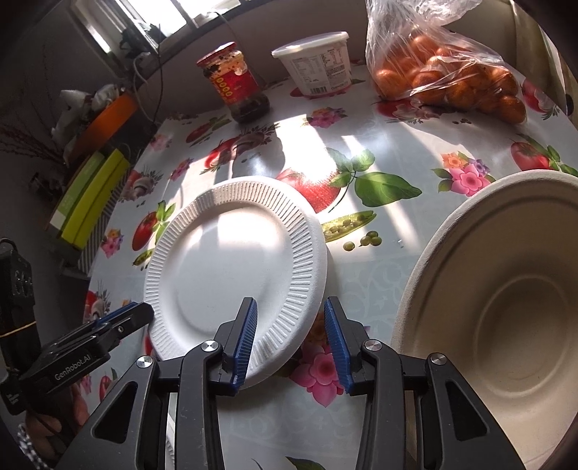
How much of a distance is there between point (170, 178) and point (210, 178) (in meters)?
0.130

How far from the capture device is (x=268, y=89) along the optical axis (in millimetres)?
378

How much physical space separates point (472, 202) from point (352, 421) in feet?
0.411

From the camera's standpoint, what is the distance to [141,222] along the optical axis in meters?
0.302

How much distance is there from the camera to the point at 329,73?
236mm

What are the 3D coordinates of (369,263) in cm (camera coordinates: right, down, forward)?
(5.0, 1.1, 13.2)

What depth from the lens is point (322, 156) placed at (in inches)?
7.83

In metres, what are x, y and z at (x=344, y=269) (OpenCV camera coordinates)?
(0.035, 0.015, 0.137)

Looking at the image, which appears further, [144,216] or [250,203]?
[144,216]

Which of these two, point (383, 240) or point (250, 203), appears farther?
point (250, 203)

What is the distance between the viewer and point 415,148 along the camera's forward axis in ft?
0.526

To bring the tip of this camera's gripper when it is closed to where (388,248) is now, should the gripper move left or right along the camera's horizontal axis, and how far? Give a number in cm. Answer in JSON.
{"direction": "right", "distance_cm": 6.3}

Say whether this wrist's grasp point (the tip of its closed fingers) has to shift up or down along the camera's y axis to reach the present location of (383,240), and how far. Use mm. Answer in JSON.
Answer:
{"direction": "up", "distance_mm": 40}

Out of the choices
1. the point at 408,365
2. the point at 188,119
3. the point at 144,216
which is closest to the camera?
the point at 408,365

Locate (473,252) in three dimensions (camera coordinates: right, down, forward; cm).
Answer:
(8.6, 0.3, 7.7)

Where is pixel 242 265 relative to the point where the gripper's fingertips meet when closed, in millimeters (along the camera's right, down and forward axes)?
(-36, -22, 36)

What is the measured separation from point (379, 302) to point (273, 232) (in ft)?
0.295

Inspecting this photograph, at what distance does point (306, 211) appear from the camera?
14.8 centimetres

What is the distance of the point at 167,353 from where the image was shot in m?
0.141

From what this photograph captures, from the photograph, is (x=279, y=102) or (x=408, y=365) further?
(x=279, y=102)

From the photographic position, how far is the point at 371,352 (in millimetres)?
71

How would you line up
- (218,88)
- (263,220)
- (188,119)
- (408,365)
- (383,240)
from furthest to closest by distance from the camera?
1. (188,119)
2. (218,88)
3. (263,220)
4. (383,240)
5. (408,365)

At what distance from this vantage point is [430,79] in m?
0.154

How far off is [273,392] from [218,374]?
0.067 m

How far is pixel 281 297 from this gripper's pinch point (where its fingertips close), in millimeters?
11

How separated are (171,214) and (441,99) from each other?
1.191ft

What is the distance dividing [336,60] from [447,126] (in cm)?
17.5
